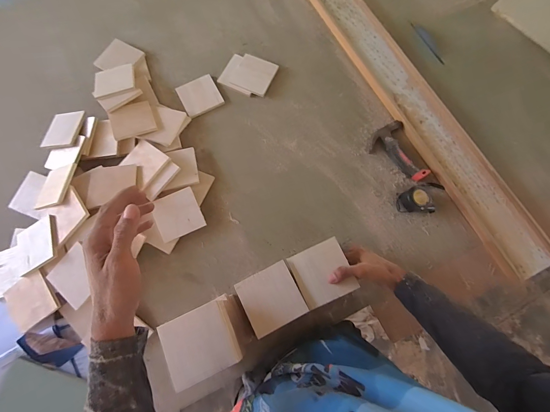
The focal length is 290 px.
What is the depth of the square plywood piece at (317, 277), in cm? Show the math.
Edge pixels: (309, 247), (334, 299)
Physical size ≈ 10.6 cm
Size in pixels = √((334 − 309)² + (299 − 247)²) = 58 px
Distance = focal length × physical size / size in pixels = 290 × 10.6 / 58 = 53.0 cm
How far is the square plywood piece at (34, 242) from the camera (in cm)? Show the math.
Edge pixels: (52, 216), (20, 276)
Physical size ≈ 15.0 cm
Size in pixels = √((52 − 20)² + (276 − 216)²) = 68 px
Distance = focal length × physical size / size in pixels = 290 × 15.0 / 68 = 64.0 cm
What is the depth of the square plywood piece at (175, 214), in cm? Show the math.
Edge pixels: (156, 225), (199, 206)
Physical size ≈ 10.9 cm
Size in pixels = √((199 − 156)² + (225 − 206)²) = 47 px
Distance = focal length × physical size / size in pixels = 290 × 10.9 / 47 = 67.3 cm
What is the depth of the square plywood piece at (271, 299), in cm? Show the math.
Edge pixels: (257, 272), (284, 325)
Physical size ≈ 10.7 cm
Size in pixels = √((284 − 257)² + (325 − 272)²) = 59 px
Distance = focal length × physical size / size in pixels = 290 × 10.7 / 59 = 52.6 cm
